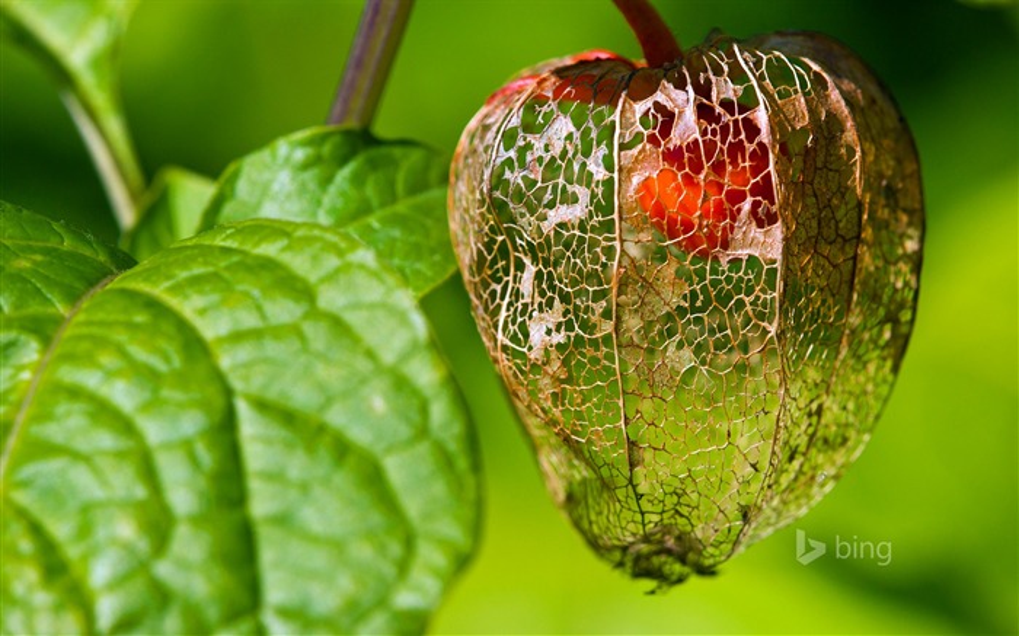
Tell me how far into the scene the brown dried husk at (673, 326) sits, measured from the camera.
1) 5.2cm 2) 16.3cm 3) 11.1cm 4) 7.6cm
2) 16.3cm
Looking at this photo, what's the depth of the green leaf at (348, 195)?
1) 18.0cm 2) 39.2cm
1) 18.0cm
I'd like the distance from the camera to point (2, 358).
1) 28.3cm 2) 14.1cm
2) 14.1cm
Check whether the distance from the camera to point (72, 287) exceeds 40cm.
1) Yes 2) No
2) No
